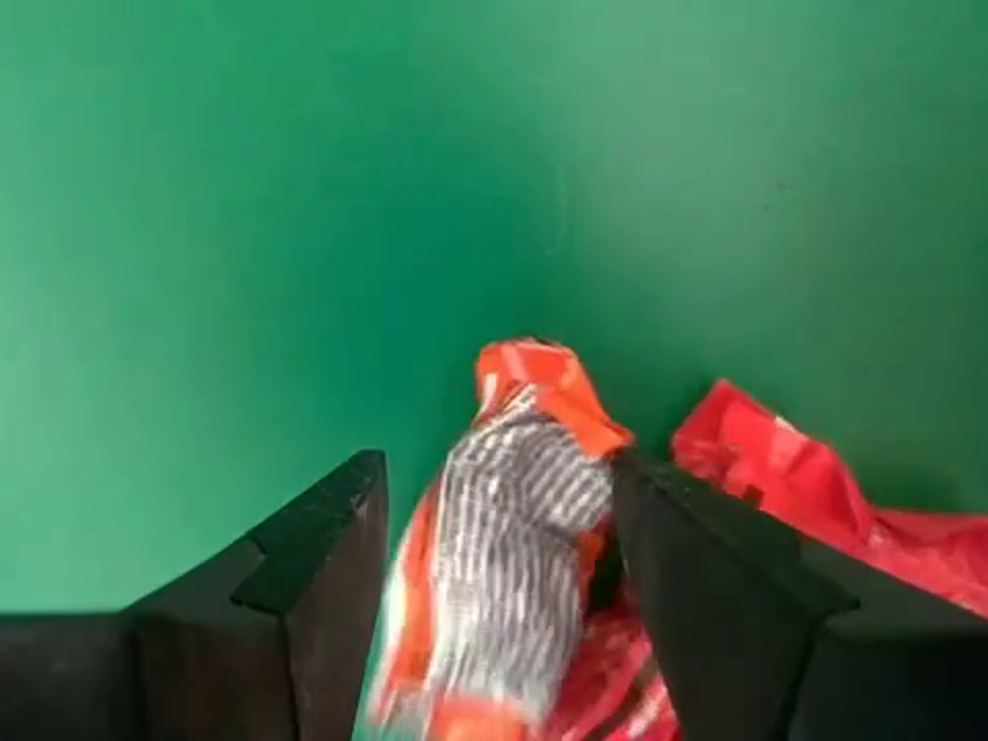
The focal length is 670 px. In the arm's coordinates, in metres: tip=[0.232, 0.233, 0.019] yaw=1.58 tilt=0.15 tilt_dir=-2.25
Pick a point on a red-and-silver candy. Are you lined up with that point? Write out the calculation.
Red-and-silver candy: at (509, 513)
Where the gripper would land: (507, 476)
Gap right in the image ≈ 0.000 m
Gap up in the image ≈ -0.006 m
Image right, in the arm's axes = (cos(yaw), sin(yaw)) = (cos(1.58), sin(1.58)) = (-0.009, 1.000)
Image up, in the arm's axes = (-sin(yaw), cos(yaw)) = (-1.000, -0.009)
Move = gap right × image right + gap up × image up = 0.000 × (-0.009, 1.000) + (-0.006) × (-1.000, -0.009) = (0.006, 0.000) m
Target = tip + move = (0.232, 0.233) + (0.006, 0.000) = (0.238, 0.233) m
Length of the move = √(0.006² + 0.000²) = 0.006 m
Lined up (within 0.02 m)? 0.006 < 0.02, so yes
